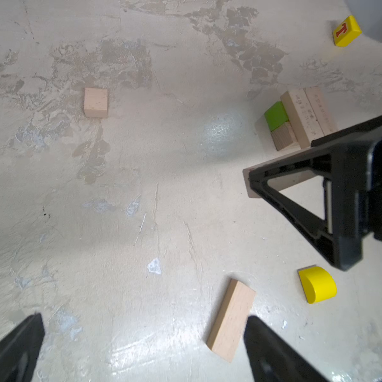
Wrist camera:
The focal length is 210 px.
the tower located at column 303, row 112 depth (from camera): 312 millimeters
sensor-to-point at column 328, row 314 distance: 314 millimeters
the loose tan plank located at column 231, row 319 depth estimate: 257 millimeters
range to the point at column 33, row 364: 74 millimeters
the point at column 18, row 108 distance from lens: 235 millimeters
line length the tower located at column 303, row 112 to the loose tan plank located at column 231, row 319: 255 millimeters
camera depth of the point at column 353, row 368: 309 millimeters
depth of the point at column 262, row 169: 174 millimeters
